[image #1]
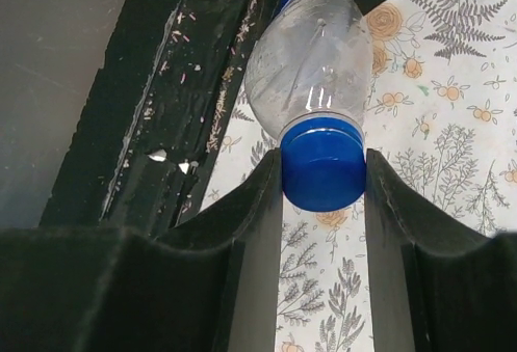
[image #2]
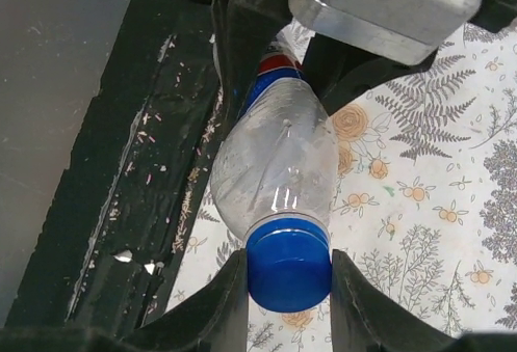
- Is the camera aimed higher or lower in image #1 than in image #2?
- lower
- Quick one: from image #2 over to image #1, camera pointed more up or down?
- down
